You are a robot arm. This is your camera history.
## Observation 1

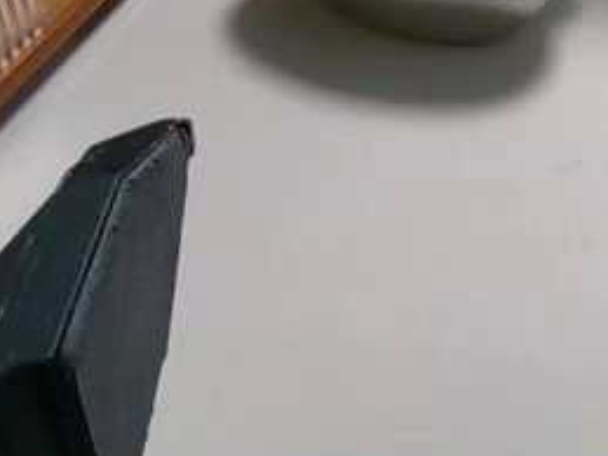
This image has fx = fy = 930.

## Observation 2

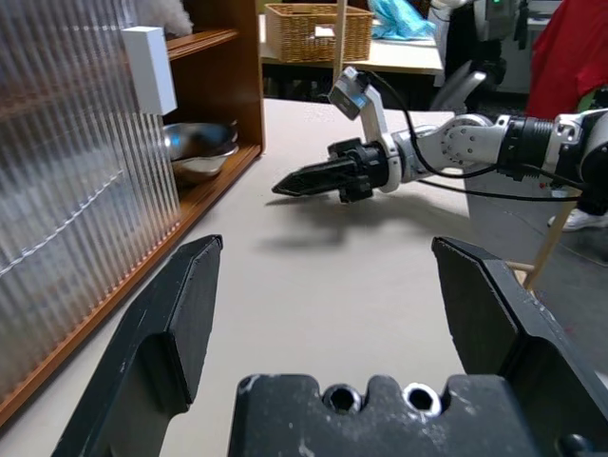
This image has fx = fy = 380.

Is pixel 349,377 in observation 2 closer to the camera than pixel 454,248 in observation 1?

yes

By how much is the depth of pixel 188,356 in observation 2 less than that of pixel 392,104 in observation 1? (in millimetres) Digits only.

277

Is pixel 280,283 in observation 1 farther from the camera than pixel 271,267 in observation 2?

no

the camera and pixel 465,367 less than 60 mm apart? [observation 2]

no

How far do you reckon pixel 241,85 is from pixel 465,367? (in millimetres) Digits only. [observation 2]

471

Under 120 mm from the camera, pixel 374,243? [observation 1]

no

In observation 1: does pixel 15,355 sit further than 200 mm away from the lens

no

